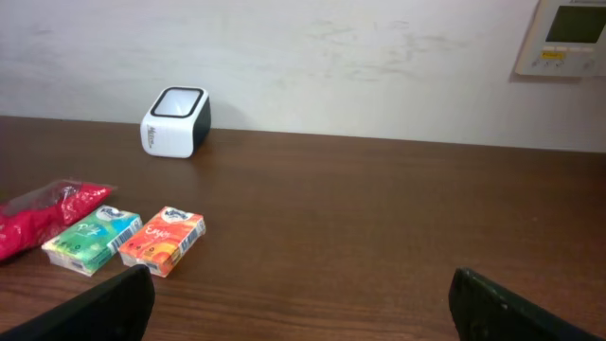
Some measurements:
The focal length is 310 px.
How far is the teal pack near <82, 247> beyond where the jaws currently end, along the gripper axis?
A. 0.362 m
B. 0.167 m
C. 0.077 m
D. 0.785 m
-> B.
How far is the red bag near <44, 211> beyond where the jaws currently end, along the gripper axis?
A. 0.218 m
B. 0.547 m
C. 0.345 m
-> A.
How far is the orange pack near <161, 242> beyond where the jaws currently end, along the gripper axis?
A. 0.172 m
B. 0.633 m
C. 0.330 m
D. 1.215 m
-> A.
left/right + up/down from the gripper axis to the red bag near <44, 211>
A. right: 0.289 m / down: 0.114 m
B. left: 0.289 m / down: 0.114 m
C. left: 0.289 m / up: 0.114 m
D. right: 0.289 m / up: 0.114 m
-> B.
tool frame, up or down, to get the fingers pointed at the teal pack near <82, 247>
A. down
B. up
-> A.
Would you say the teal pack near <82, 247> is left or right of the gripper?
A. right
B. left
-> B.
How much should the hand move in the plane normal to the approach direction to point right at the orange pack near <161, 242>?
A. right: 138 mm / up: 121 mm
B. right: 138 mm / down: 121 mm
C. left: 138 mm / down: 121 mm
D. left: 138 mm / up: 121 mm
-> C.
